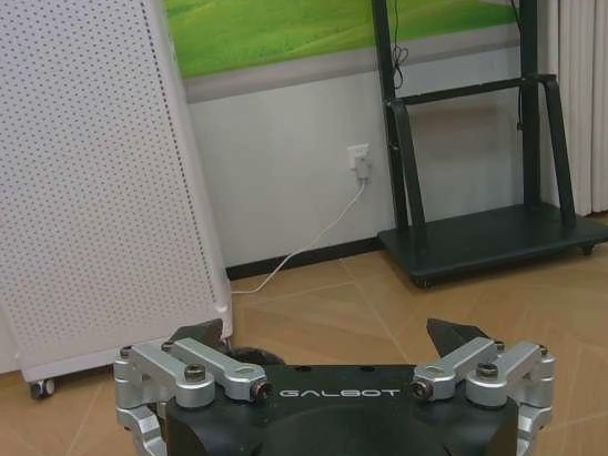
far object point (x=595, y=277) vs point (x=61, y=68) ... Point (x=595, y=277)
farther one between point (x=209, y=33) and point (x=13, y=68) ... Point (x=209, y=33)
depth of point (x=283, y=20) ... 1.48 m
